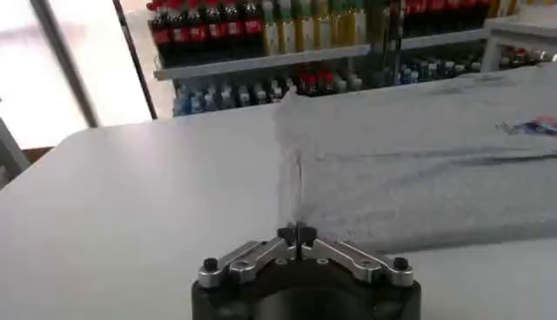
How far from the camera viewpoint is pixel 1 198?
281 millimetres

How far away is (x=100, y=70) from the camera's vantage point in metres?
1.747

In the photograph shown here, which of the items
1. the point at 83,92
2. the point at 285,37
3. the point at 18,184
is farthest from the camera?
the point at 83,92

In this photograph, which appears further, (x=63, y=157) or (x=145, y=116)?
(x=145, y=116)

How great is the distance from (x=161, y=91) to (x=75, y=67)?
0.817m

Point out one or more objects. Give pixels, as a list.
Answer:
- grey shirt (417, 164)

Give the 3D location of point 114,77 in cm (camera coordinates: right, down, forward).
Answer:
(-102.8, -53.6, 177.9)

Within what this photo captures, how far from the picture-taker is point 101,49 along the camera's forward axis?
1680 millimetres

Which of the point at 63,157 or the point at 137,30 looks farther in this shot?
the point at 137,30

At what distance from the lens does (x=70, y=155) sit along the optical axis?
13.61 inches

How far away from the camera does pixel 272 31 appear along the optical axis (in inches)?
41.59

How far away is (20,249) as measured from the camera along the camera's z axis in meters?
0.222

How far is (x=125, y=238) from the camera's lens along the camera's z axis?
222mm

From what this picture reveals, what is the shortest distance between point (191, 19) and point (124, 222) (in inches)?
38.62

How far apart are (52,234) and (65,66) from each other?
1906 millimetres

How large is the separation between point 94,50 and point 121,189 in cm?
182.3

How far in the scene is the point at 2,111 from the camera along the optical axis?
183.1cm

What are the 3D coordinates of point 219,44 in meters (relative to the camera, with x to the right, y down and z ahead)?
(-0.224, -0.448, 1.077)
